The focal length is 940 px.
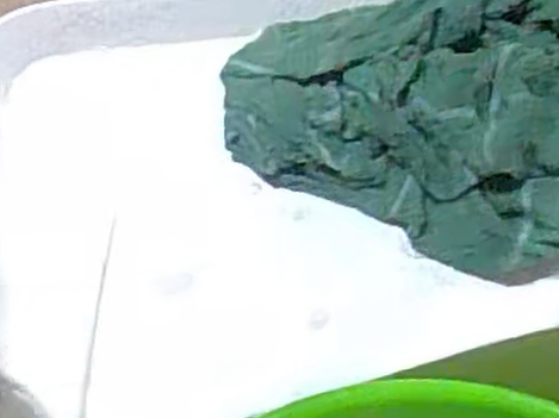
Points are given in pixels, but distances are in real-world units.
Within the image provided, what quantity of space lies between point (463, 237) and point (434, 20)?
11.6 cm

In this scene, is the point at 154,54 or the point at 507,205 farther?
the point at 154,54

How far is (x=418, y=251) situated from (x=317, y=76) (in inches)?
4.15

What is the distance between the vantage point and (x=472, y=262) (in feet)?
1.555

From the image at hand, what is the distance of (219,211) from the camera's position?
511mm

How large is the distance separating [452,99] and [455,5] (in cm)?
5.5

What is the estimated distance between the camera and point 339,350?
48.5 cm

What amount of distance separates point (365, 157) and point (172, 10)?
0.441 ft

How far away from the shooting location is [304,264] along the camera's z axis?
49.7 cm

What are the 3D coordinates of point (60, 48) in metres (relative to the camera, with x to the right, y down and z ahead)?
(-0.122, -0.089, 0.525)

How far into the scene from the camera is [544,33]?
19.02 inches

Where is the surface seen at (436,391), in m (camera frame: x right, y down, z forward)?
(0.076, 0.088, 0.449)

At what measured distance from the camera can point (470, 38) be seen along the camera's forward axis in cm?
49.2

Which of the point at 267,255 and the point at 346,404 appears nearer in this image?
the point at 346,404

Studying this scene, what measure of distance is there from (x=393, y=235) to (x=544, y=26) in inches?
5.25

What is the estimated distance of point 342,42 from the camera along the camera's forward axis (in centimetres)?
49.3

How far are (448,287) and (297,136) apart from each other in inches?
4.32

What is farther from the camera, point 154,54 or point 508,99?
point 154,54

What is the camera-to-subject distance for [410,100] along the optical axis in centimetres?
48.3

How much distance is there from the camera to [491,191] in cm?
46.9

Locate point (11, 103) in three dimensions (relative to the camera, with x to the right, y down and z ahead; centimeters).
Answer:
(-14.9, -5.9, 52.6)
